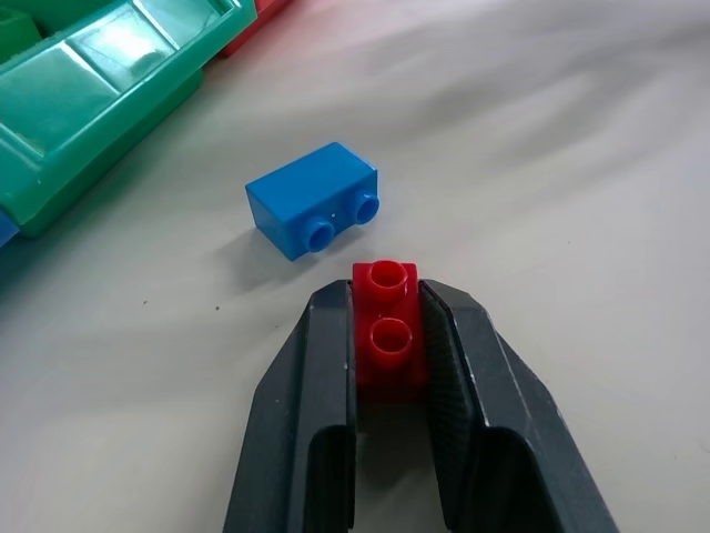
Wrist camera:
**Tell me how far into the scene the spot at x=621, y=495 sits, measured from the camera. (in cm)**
7.9 cm.

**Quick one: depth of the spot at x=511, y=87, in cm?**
17.6 cm.

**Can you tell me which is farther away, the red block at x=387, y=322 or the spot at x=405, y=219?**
The spot at x=405, y=219.

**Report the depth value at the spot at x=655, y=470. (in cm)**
8.2 cm.

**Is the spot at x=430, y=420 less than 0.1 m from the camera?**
Yep.

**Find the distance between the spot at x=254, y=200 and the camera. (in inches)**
4.7 in.

